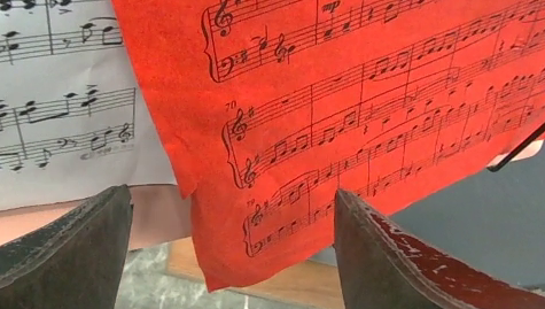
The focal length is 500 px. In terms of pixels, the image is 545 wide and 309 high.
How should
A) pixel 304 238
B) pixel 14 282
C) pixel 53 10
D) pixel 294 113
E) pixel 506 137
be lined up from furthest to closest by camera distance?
pixel 506 137 → pixel 304 238 → pixel 294 113 → pixel 53 10 → pixel 14 282

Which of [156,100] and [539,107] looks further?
[539,107]

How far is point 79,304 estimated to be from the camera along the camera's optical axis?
0.10 meters

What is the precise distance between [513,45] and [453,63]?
28 millimetres

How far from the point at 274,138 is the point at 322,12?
0.143 feet

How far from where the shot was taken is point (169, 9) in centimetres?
11.0

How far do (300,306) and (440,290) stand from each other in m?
0.62

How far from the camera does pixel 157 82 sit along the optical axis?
124mm

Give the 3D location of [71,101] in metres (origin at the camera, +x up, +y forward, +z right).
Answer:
(0.014, 0.125, -0.052)

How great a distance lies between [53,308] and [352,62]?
0.11 meters

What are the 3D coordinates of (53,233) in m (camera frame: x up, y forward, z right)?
(-0.017, 0.102, -0.046)

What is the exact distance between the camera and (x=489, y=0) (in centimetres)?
16.3

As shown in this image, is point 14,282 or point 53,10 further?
point 53,10

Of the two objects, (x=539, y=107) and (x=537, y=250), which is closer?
(x=539, y=107)

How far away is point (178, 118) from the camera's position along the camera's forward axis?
0.14 meters

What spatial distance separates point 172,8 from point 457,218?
0.37 m

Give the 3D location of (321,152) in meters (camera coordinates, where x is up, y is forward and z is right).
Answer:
(0.001, 0.176, 0.017)

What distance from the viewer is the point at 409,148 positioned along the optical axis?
200 mm

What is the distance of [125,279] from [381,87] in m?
0.50

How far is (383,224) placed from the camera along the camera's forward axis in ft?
0.37

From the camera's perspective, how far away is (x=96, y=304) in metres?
0.12

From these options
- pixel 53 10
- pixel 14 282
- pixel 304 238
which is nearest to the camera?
pixel 14 282

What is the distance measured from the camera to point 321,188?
19.0 centimetres
